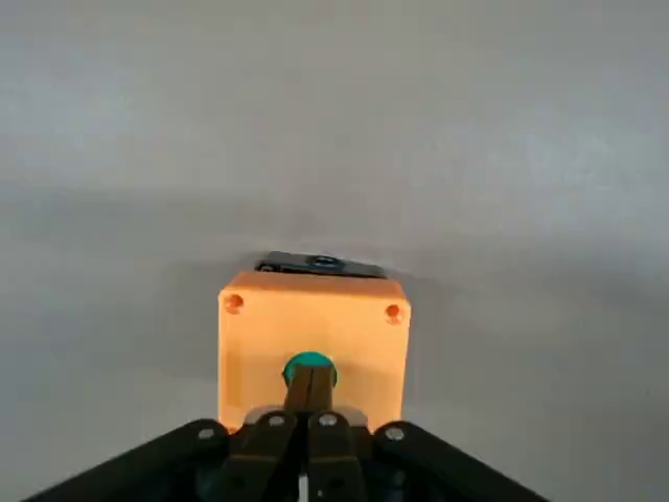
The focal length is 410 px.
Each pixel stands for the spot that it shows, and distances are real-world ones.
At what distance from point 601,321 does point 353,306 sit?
172mm

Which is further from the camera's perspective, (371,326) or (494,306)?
(494,306)

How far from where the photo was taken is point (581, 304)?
0.24 metres

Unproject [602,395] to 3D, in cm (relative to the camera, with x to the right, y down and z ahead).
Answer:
(16.6, 8.6, 25.0)

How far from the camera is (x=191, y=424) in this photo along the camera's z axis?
0.10 metres

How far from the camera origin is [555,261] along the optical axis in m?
0.24

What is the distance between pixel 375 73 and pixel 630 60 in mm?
138

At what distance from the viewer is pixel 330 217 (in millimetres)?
234

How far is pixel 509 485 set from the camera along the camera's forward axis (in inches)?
3.29

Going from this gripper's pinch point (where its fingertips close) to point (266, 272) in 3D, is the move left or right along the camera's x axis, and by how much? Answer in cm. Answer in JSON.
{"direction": "left", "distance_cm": 2.5}

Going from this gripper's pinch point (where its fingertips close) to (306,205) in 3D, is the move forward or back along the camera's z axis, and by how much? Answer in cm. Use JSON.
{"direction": "forward", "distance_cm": 7.7}

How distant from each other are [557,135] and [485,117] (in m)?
0.04

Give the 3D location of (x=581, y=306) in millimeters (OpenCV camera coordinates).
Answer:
(147, 30, 241)

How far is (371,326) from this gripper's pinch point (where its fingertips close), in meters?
0.03

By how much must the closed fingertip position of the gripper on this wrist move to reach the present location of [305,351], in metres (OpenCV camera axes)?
(-0.004, -0.012, 0.011)

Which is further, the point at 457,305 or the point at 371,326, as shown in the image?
the point at 457,305

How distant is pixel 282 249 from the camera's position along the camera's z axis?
0.24 metres

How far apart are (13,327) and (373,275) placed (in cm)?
22.3

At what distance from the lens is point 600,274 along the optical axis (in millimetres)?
237

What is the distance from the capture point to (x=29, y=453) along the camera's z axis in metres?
0.26

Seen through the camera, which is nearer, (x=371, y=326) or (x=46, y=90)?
(x=371, y=326)

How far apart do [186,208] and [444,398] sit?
7.63 inches

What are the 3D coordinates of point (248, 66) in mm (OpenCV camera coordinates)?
(-48, -104, 221)

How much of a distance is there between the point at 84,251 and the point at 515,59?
269mm

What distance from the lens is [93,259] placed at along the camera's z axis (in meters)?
0.24
